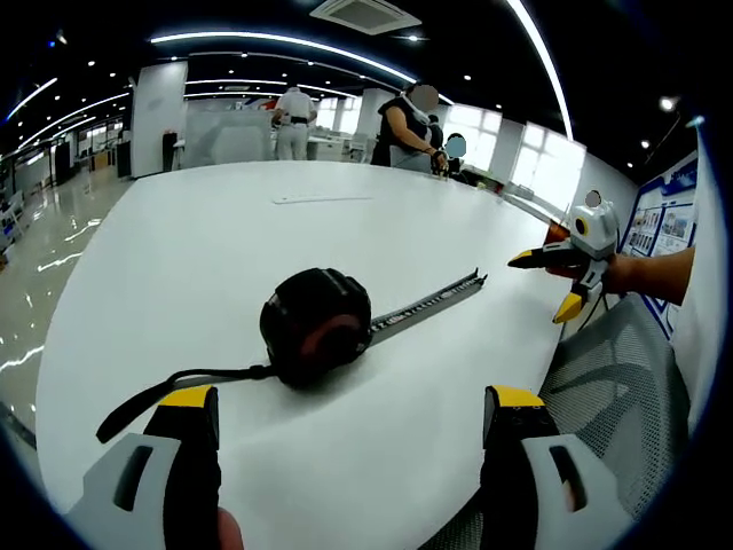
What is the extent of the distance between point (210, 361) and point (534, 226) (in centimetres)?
155.1

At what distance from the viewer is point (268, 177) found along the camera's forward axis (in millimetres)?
737

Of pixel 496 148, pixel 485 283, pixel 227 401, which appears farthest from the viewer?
pixel 496 148

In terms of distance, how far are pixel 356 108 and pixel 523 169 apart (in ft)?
15.598

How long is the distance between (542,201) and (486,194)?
4.140m

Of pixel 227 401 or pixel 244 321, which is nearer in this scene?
pixel 227 401

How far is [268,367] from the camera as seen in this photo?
18.7cm

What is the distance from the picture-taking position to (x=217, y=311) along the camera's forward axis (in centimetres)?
23.5

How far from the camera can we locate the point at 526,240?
787 millimetres

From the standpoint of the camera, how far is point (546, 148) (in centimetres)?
371.0

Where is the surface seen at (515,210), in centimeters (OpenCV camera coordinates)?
(112.0, -48.8, 144.8)

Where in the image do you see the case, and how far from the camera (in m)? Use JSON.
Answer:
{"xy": [316, 323], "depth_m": 0.151}

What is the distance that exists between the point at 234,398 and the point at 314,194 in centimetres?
58.0

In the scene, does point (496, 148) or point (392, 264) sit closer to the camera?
point (392, 264)

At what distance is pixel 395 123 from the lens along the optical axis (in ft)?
4.431

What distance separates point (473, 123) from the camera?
479.8 centimetres

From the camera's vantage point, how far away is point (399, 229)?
1.729ft

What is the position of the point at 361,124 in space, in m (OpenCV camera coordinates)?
(-0.003, -4.275, 5.790)
